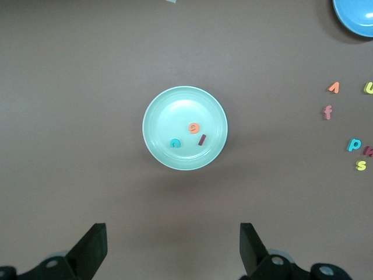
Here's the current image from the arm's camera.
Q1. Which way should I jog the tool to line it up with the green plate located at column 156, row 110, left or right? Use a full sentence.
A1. Relative to the end effector, the green plate located at column 156, row 110 falls on the left.

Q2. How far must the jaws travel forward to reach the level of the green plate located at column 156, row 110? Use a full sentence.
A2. Measured along the approach axis, the fingertips are short of the green plate located at column 156, row 110 by 37.6 centimetres.

